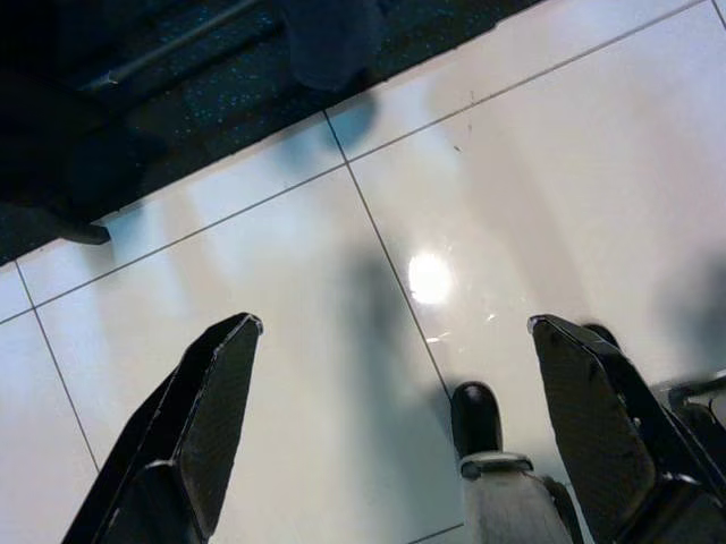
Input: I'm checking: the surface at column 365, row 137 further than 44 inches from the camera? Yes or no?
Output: No
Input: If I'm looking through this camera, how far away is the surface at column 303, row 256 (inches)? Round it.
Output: Roughly 27 inches.
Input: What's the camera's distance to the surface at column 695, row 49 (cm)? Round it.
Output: 63 centimetres, roughly.
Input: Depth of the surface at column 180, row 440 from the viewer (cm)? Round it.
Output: Approximately 7 centimetres.
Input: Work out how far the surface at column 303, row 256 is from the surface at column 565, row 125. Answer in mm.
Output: The distance is about 418 millimetres.
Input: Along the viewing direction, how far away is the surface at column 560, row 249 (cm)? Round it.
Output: Estimated at 64 centimetres.
